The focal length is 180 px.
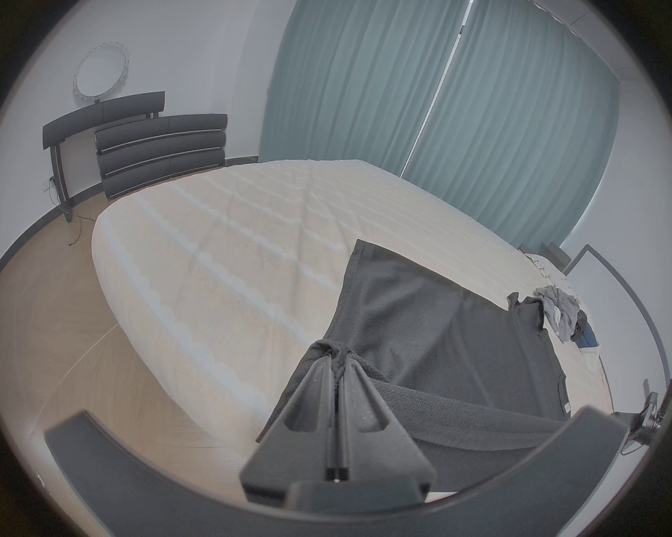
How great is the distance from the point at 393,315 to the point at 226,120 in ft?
7.204

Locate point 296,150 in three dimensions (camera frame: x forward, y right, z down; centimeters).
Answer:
(169.7, -40.6, -126.0)

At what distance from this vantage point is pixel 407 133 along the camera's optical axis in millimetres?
1210

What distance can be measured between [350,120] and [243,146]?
1.216 metres

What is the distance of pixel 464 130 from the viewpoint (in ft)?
3.281

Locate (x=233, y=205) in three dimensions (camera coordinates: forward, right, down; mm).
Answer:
(295, -186, -116)

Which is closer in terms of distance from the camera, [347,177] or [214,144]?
[347,177]

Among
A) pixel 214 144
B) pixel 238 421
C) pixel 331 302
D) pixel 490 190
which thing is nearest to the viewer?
pixel 238 421

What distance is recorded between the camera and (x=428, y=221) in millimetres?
564

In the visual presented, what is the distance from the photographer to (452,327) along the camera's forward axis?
0.216 metres

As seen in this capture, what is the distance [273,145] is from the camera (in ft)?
5.811

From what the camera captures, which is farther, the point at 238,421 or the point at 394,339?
the point at 394,339

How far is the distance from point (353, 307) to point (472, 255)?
0.513 meters

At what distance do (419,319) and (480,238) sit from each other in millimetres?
793

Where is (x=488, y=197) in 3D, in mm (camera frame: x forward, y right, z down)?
(1171, 1278, -592)

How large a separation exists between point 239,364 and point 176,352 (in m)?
0.060

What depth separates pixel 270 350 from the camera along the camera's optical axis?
0.149m

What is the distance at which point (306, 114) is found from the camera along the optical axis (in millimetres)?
1448

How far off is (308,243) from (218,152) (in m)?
2.006

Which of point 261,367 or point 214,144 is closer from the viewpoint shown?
point 261,367

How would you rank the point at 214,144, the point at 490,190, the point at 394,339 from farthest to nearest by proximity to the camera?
the point at 214,144 > the point at 490,190 > the point at 394,339

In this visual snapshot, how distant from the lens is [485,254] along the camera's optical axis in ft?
1.811

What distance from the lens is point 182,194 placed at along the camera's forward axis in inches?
10.62
